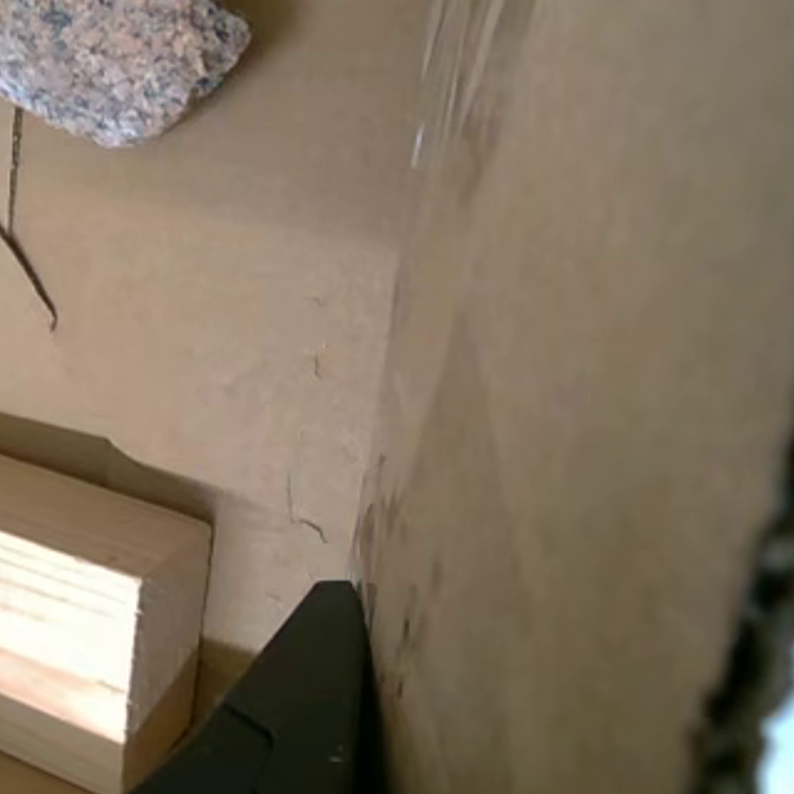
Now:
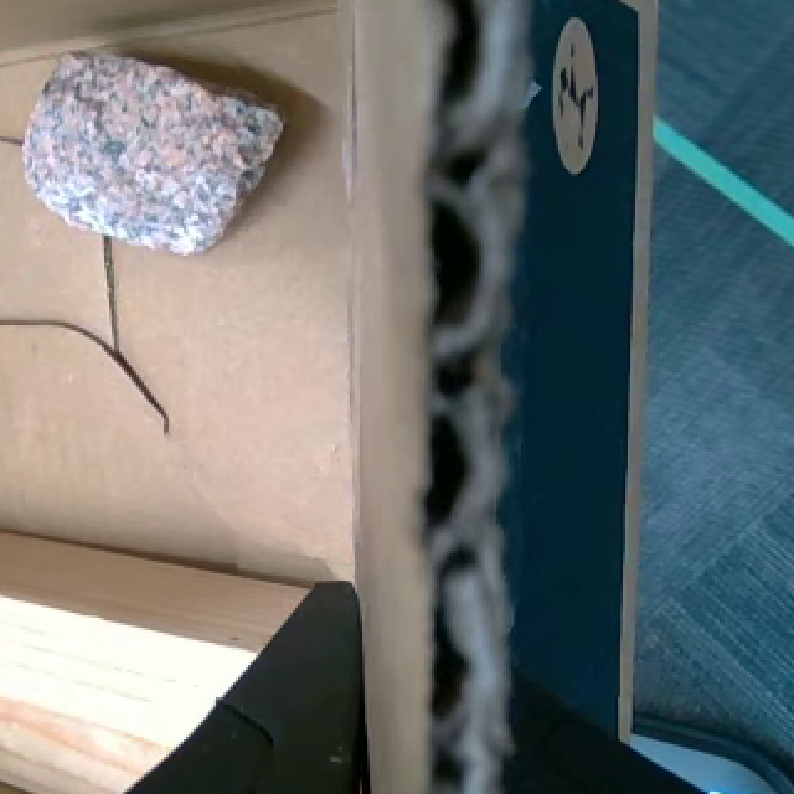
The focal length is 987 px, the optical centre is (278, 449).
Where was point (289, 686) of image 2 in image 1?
on the gripper
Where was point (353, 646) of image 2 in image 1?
on the gripper
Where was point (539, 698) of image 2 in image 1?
on the gripper
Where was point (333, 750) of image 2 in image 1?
on the gripper
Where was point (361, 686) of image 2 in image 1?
on the gripper
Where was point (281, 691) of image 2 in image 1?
on the gripper
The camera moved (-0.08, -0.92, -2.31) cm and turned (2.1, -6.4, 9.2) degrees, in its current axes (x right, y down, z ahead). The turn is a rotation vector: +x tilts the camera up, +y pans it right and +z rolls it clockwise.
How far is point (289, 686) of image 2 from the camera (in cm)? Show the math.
Same point in image 1: it moves with the camera, so can't triangulate
Depth by eye ≈ 7.8 cm
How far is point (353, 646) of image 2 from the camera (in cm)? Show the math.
Same point in image 1: it moves with the camera, so can't triangulate
Depth by eye ≈ 8.7 cm
